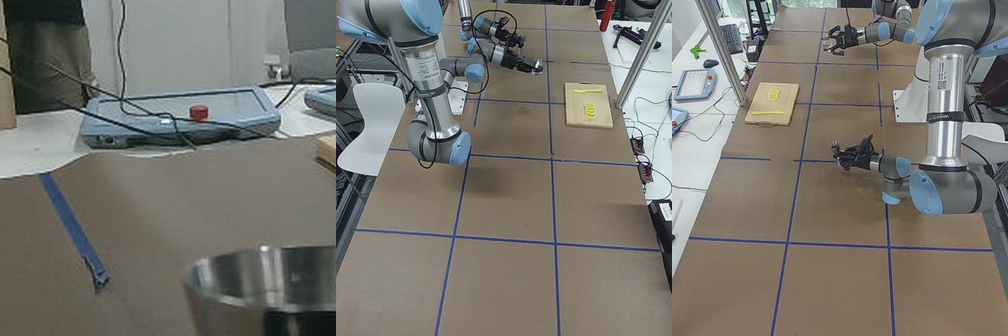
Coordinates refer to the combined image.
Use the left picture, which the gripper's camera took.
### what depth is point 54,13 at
1614 millimeters.

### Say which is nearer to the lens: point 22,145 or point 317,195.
Point 317,195.

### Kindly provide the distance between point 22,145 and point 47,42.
488 millimeters.

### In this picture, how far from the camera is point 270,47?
2824 millimeters.

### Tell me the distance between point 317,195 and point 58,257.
209 millimeters.

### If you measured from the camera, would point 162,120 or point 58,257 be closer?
Point 58,257.

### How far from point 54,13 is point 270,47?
1360 millimeters.

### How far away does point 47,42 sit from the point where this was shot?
1620 millimeters.

